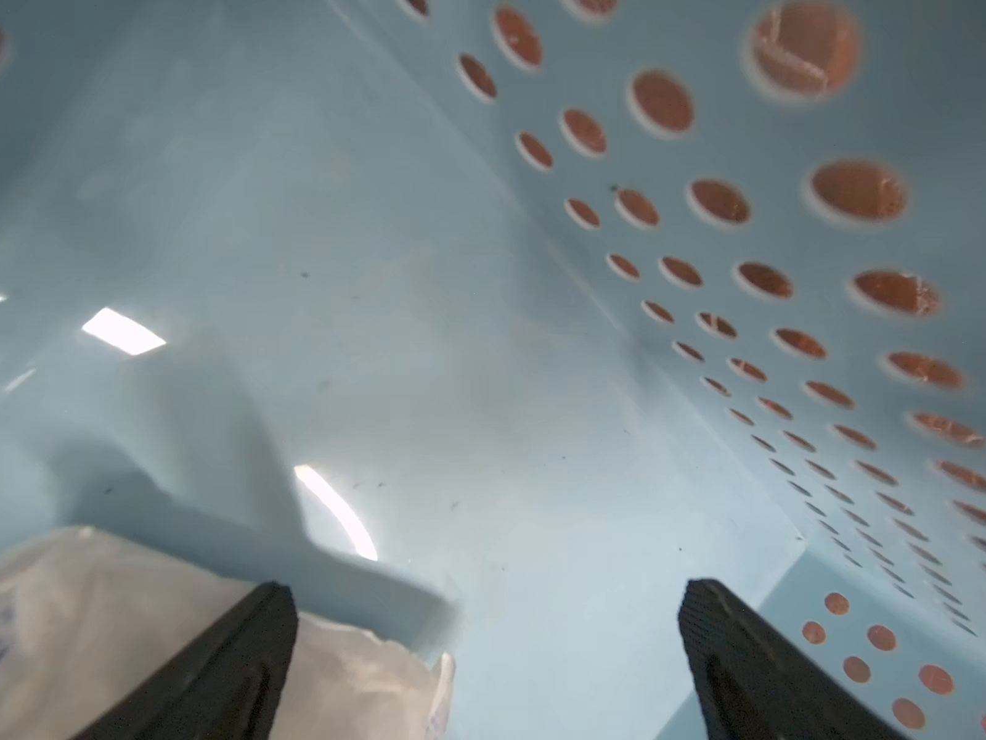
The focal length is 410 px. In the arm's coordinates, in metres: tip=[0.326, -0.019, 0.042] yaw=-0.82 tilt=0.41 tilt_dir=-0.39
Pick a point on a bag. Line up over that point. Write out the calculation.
Bag: pixel (88, 607)
Where the gripper would land: (451, 525)
Error right in the image ≈ -0.082 m
Error up in the image ≈ 0.005 m (as if seen from straight overhead; perspective puts the point's pixel below the landing spot)
Image right, in the arm's axes = (cos(yaw), sin(yaw)) = (cos(-0.82), sin(-0.82)) = (0.682, -0.731)
Image up, in the arm's axes = (-sin(yaw), cos(yaw)) = (0.731, 0.682)
Move = error right · image right + error up · image up = -0.082 · (0.682, -0.731) + 0.005 · (0.731, 0.682) = (-0.052, 0.063) m
New position = tip + move = (0.326, -0.019) + (-0.052, 0.063) = (0.274, 0.044) m
Length of the move = √((-0.052)² + 0.063²) = 0.082 m
Lined up to begin with (within 0.02 m)? 0.082 ≥ 0.02, so no
